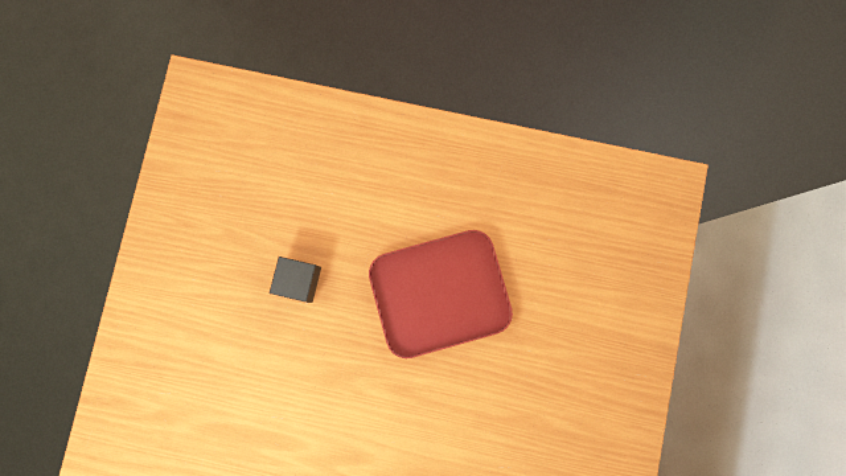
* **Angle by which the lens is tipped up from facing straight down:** 6 deg
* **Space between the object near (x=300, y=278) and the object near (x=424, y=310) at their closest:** 66 mm
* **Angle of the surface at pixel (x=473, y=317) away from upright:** 90 deg
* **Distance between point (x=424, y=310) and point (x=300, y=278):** 172 mm
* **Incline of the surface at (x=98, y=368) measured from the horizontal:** 0 deg
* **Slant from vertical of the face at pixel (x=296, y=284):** 90 deg
